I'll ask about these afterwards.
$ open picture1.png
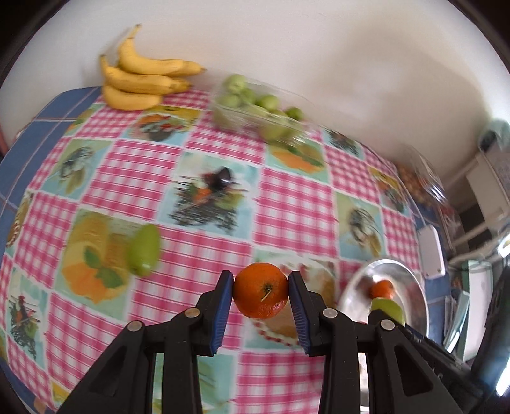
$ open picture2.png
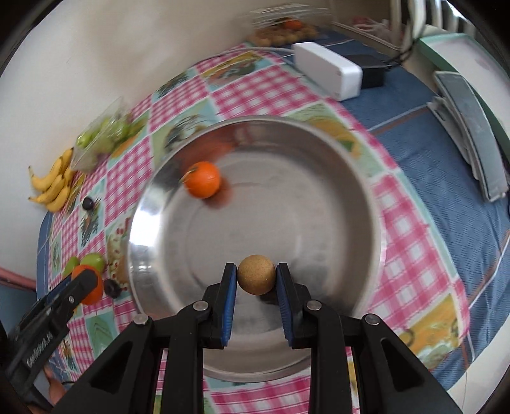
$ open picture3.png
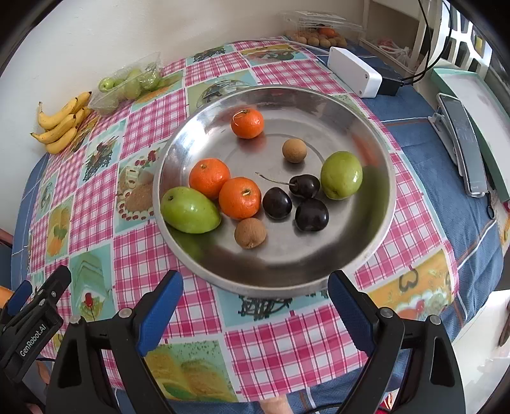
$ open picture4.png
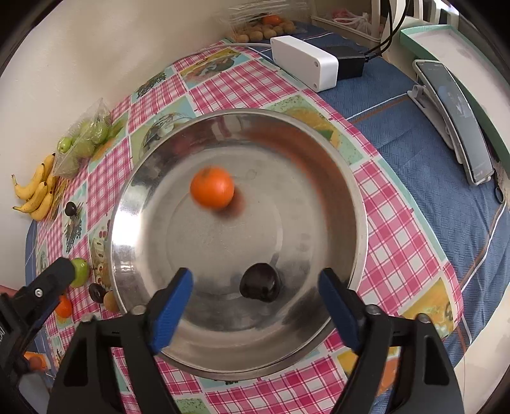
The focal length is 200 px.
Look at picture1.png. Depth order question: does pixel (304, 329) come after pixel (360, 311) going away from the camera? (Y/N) N.
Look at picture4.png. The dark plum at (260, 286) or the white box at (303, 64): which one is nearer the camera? The dark plum.
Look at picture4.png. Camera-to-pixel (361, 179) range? 155 mm.
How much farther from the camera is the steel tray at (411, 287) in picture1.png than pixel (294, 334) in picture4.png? 135 mm.
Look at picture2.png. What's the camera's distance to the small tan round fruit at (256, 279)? 115 mm.
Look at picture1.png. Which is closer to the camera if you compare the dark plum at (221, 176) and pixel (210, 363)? Pixel (210, 363).
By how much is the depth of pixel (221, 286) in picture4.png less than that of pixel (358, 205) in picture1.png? 159 mm.
